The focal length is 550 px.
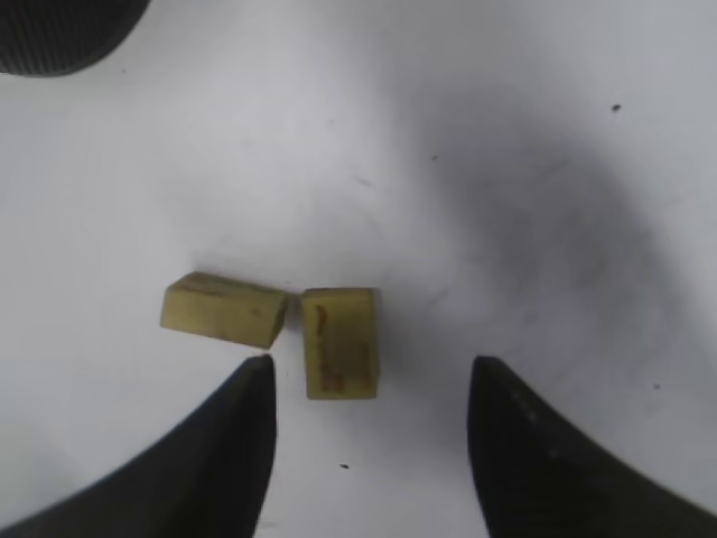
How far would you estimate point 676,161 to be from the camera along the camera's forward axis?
16.0 centimetres

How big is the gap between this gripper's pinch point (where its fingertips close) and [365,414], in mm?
63

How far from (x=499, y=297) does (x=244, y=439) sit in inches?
3.93

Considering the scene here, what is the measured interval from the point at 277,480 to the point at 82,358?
76mm

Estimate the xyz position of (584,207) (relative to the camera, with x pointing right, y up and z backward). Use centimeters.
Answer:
(6.7, 1.2, -16.4)

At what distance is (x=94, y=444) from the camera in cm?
18.8

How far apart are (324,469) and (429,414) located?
0.132ft

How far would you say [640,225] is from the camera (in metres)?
0.16

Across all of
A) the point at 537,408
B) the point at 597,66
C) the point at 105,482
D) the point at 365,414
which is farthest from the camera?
the point at 365,414

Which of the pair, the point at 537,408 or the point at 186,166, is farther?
the point at 186,166

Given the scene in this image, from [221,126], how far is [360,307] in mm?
69

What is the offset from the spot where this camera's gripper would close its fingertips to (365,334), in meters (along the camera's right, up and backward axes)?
(-0.001, 0.009, -0.046)

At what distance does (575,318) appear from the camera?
0.17m

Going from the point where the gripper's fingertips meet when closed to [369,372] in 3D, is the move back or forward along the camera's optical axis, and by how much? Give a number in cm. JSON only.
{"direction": "forward", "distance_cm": 4.7}

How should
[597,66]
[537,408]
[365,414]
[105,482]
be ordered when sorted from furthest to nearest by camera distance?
[365,414]
[597,66]
[537,408]
[105,482]

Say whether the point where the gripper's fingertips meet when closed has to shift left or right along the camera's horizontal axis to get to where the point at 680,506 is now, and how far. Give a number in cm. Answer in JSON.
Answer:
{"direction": "right", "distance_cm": 3.7}

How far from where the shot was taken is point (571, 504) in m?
0.07

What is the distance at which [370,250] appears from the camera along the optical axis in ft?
0.56

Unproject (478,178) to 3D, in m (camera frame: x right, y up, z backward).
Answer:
(0.036, 0.021, -0.164)

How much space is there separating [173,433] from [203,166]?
0.10 m

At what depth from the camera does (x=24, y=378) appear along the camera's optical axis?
0.18 metres

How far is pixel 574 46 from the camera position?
6.16 inches

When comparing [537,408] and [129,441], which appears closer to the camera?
[537,408]

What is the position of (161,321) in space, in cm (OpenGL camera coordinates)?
(-5.6, -2.1, -15.8)

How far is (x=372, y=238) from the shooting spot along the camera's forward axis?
16.9cm

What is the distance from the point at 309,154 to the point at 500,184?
2.27 inches
